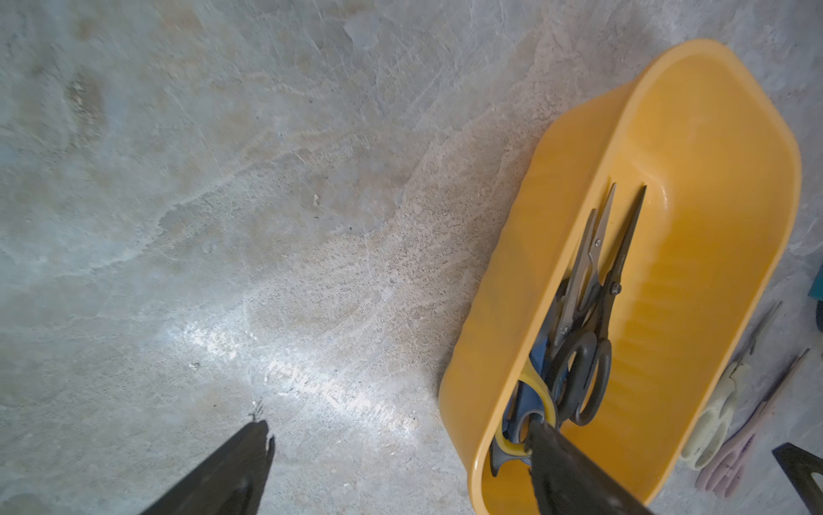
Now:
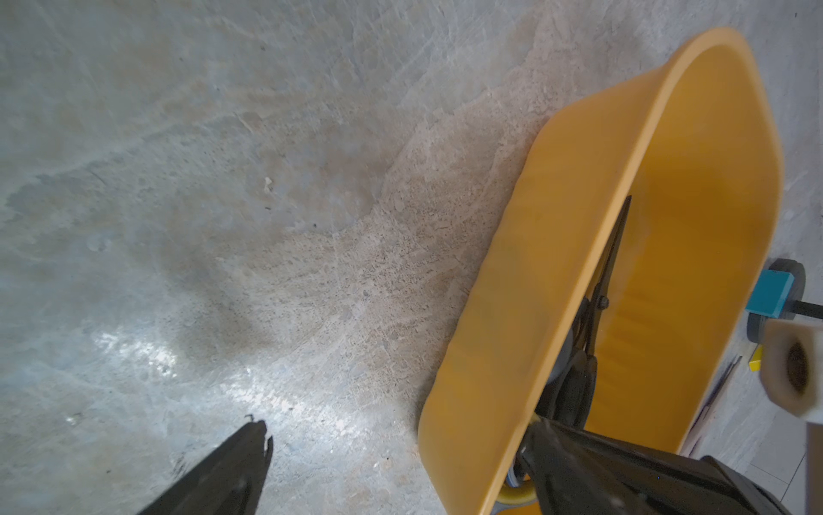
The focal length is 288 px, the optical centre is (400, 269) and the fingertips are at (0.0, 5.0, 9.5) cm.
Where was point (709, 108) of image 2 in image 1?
[707, 102]
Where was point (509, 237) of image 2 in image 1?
[513, 231]
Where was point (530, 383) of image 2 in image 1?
[513, 360]
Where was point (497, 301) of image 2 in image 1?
[500, 285]
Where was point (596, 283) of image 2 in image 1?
[609, 270]
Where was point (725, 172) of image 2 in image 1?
[738, 158]
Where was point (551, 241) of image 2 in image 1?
[541, 233]
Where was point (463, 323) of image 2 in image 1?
[475, 306]
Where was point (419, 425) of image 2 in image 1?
[440, 393]
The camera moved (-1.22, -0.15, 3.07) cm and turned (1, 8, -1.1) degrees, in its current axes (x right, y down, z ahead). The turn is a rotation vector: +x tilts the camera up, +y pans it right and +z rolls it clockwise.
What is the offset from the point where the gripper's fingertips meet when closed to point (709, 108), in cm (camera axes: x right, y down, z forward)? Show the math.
Match in image 1: (707, 102)
Lens distortion: small
Corrected for the turn = (707, 102) rotated by (-1, -8, 1.1) degrees = (632, 133)
Disparity in x = 632 - 709 = -77 px
Pixels from centre = 632 - 400 = 232 px
Depth = (focal length * move right - pixels from centre * move ahead) / disparity = (288 * (-1.22) - 232 * 3.07) / (-77) = (-351.36 - 712.24) / (-77) = -1063.6 / (-77) = 13.8 cm
Right of the camera: about 14.8 cm
Down from the camera: about -7.3 cm
From the fingertips = (right, down, depth) - fingertips = (14.8, -7.3, 13.8) - (0.0, 5.0, 9.5) = (14.8, -12.3, 4.3) cm
Between the fingers? no
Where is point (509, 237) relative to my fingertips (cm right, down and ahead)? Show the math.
Match in image 1: (513, 231)
Lens distortion: small
Corrected for the turn = (513, 231) rotated by (-1, -8, 1.1) degrees = (469, 239)
Disparity in x = 469 - 509 = -40 px
Pixels from centre = 469 - 400 = 69 px
Depth = (focal length * move right - pixels from centre * move ahead) / disparity = (288 * (-1.22) - 69 * 3.07) / (-40) = (-351.36 - 211.83) / (-40) = -563.19 / (-40) = 14.1 cm
Right of the camera = (x - centre x) * depth / focal length = (509 - 400) * 14.1 / 288 = 5.3 cm
Down from the camera = (y - centre y) * depth / focal length = (237 - 269) * 14.1 / 288 = -1.6 cm
From the fingertips = (right, down, depth) - fingertips = (5.3, -1.6, 14.1) - (0.0, 5.0, 9.5) = (5.3, -6.6, 4.6) cm
Between the fingers? no
